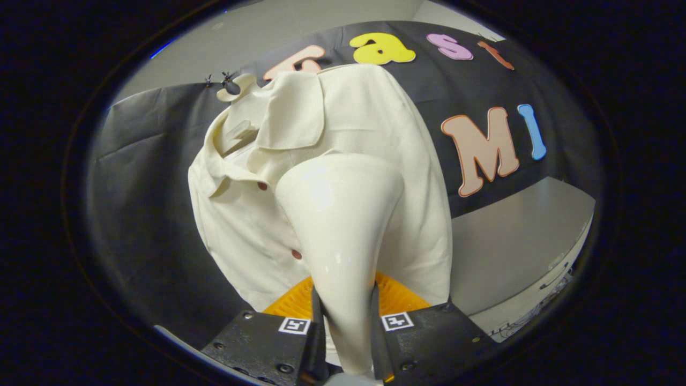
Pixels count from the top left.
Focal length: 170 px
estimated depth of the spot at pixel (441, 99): 42.1cm
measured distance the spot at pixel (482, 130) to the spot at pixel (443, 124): 16.9cm
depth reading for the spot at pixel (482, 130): 41.6cm
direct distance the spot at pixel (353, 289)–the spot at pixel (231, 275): 22.7cm
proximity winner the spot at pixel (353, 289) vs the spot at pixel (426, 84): The spot at pixel (353, 289)
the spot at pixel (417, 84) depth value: 42.1cm
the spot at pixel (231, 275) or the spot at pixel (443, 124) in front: The spot at pixel (231, 275)
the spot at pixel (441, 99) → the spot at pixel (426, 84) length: 8.1cm
